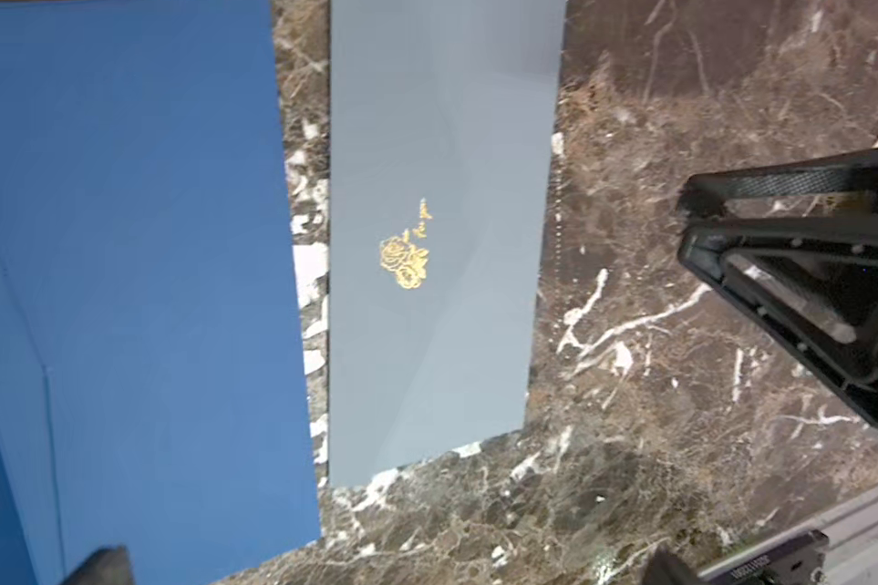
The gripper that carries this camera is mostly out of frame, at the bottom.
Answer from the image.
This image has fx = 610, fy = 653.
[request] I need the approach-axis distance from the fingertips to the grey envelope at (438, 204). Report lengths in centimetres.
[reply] 17.8 cm
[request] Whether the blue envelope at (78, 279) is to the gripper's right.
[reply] no
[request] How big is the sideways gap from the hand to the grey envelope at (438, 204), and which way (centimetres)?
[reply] 2.3 cm to the right
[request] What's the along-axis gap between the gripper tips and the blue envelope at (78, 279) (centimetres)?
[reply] 11.6 cm
